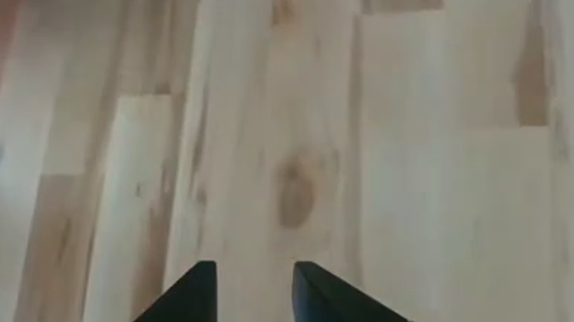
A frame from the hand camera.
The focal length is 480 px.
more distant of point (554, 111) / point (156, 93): point (156, 93)
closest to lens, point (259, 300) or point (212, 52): point (259, 300)
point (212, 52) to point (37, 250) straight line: 15.1 cm
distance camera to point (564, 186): 22.5 cm
